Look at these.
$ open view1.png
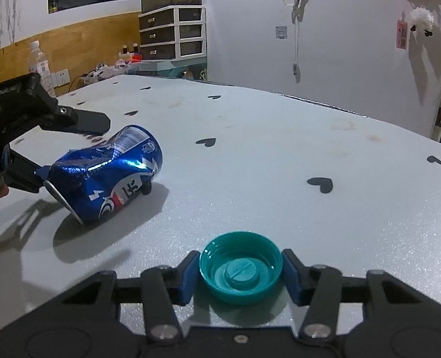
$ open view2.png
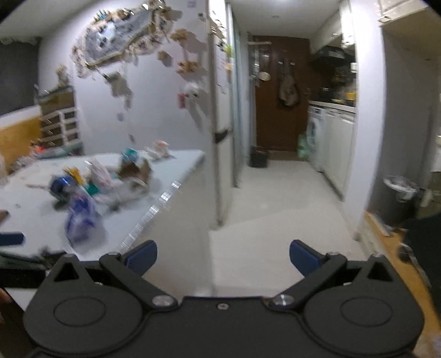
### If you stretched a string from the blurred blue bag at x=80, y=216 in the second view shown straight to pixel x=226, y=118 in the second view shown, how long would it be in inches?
53.6 in

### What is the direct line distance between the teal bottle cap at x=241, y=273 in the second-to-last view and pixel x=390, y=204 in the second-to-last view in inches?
6.6 in

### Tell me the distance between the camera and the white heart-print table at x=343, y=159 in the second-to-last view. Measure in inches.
11.1 in

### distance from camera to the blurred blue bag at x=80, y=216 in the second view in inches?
10.8 in

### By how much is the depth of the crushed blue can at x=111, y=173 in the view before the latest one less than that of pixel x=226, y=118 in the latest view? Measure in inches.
50.1 in

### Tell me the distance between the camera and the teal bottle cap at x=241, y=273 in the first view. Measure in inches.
5.2 in

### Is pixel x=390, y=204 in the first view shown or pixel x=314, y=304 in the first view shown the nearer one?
pixel x=314, y=304 in the first view shown

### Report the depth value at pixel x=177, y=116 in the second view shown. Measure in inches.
48.2 in

